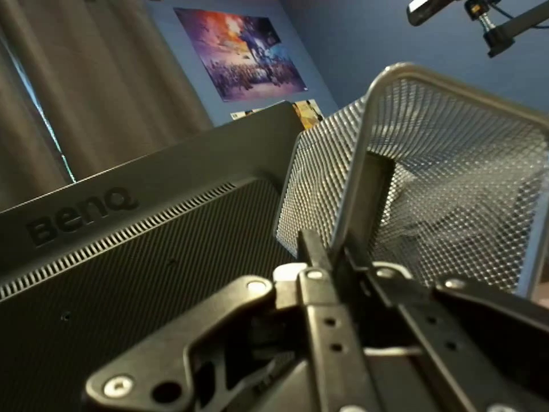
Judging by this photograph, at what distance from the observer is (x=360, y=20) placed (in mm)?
2961

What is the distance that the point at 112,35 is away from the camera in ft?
5.96

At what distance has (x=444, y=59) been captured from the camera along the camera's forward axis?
2668 millimetres

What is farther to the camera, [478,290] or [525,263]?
[525,263]

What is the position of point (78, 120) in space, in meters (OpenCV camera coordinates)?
(-0.703, -0.307, 1.468)

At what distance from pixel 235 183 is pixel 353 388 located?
37.1 cm

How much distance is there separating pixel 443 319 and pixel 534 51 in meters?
2.77

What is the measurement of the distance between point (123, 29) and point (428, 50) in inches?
73.25

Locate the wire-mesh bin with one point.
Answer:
[458, 172]

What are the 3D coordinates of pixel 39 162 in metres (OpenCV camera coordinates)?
(-0.732, -0.137, 1.268)

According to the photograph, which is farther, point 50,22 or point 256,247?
point 50,22

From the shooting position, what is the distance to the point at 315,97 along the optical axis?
3051mm

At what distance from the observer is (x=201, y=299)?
15.38 inches

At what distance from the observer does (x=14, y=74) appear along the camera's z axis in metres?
1.43

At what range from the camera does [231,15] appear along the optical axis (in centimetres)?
275.3

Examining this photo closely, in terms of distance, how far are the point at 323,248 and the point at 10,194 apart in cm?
133.2

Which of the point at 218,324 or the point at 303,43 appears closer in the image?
the point at 218,324

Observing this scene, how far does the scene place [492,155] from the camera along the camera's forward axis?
0.21 m
